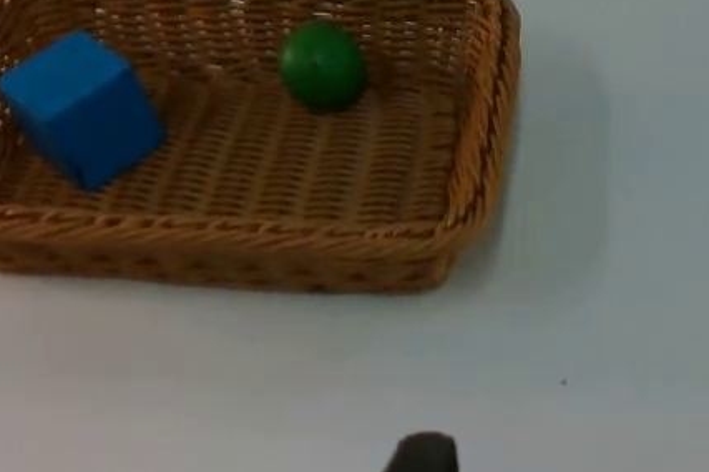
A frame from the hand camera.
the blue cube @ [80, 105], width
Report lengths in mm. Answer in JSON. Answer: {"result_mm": 61}
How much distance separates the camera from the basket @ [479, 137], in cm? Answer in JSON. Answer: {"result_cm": 45.3}
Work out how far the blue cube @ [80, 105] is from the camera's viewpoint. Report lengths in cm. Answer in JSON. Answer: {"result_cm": 48.2}
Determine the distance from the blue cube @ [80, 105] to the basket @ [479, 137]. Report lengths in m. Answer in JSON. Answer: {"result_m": 0.191}
